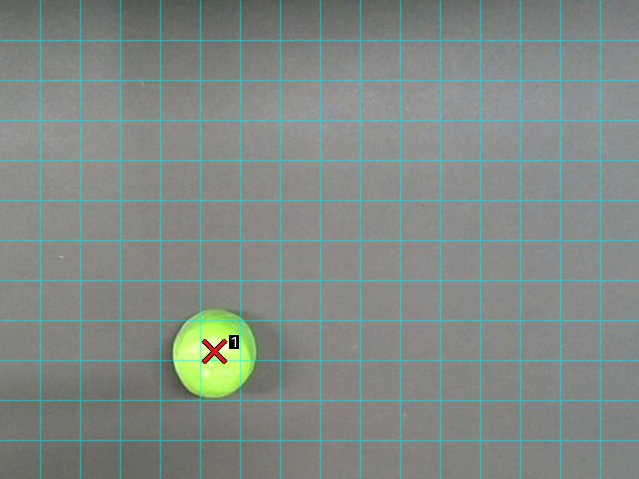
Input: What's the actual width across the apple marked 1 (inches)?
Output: 3.0
